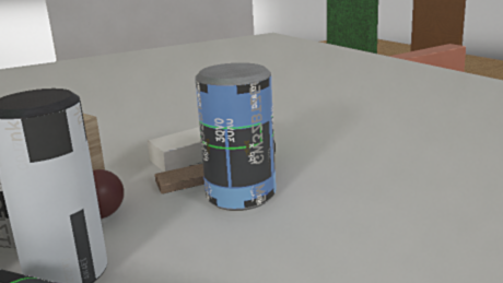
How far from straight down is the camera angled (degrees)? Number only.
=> 68
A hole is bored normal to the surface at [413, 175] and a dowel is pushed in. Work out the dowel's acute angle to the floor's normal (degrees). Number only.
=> 0
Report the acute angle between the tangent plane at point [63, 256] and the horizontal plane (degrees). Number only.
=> 90
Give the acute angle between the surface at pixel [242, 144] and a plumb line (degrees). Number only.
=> 0
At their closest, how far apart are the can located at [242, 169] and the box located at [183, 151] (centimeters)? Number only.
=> 5.8
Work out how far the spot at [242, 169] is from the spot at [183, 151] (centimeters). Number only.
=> 12.3
